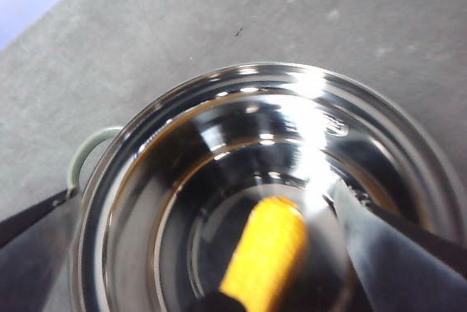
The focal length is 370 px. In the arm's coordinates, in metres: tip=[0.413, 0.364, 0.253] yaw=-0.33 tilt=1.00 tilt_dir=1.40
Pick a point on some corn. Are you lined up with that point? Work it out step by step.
Corn: at (266, 258)
Spot straight below the gripper: (258, 282)
Error right in the image ≈ 0.007 m
Error up in the image ≈ 0.014 m
Image right, in the arm's axes = (cos(yaw), sin(yaw)) = (cos(-0.33), sin(-0.33)) = (0.946, -0.324)
Image up, in the arm's axes = (-sin(yaw), cos(yaw)) = (0.324, 0.946)
Move = error right × image right + error up × image up = 0.007 × (0.946, -0.324) + 0.014 × (0.324, 0.946) = (0.011, 0.011) m
Target = tip + move = (0.413, 0.364) + (0.011, 0.011) = (0.424, 0.375) m
Distance to move = √(0.011² + 0.011²) = 0.016 m
Lined up (within 0.02 m)? 0.016 < 0.02, so yes
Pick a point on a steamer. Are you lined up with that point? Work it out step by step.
Steamer: at (156, 175)
Spot straight below the gripper: (258, 282)
Error right in the image ≈ -0.077 m
Error up in the image ≈ 0.082 m
Image right, in the arm's axes = (cos(yaw), sin(yaw)) = (cos(-0.33), sin(-0.33)) = (0.946, -0.324)
Image up, in the arm's axes = (-sin(yaw), cos(yaw)) = (0.324, 0.946)
Move = error right × image right + error up × image up = -0.077 × (0.946, -0.324) + 0.082 × (0.324, 0.946) = (-0.046, 0.103) m
Target = tip + move = (0.413, 0.364) + (-0.046, 0.103) = (0.367, 0.467) m
Distance to move = √((-0.046)² + 0.103²) = 0.113 m
Lined up (within 0.02 m)? 0.113 ≥ 0.02, so no
